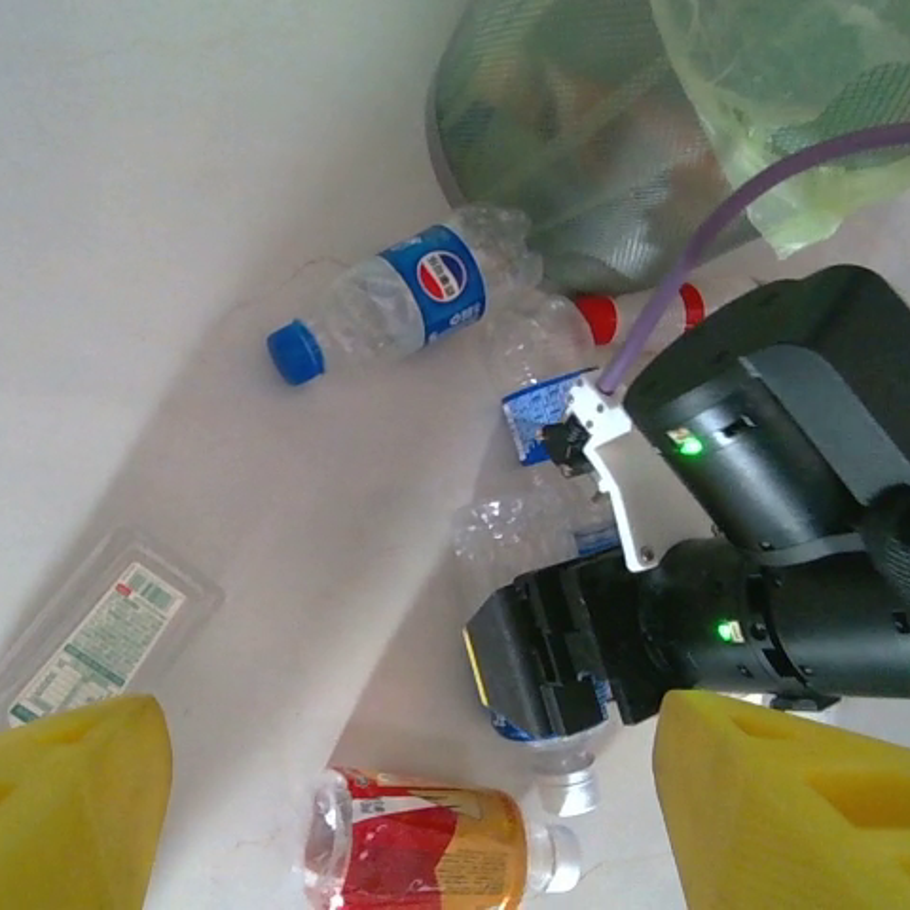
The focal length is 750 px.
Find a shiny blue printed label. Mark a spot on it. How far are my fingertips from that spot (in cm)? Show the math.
Where the fingertips would meet: at (411, 731), depth ≈ 9.4 cm
Shiny blue printed label: at (438, 266), depth ≈ 38.6 cm
Ahead = object depth − fingertip depth = 38.6 − 9.4 = 29.2 cm
Right of the fingertips ≈ 1.9 cm
Down from the fingertips ≈ -13.2 cm
Distance = √(ahead² + right² + down²) = √(29.2² + 1.9² + (-13.2)²) = 32.1 cm
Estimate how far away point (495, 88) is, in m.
0.397
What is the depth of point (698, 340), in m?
0.217
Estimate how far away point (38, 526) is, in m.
0.343
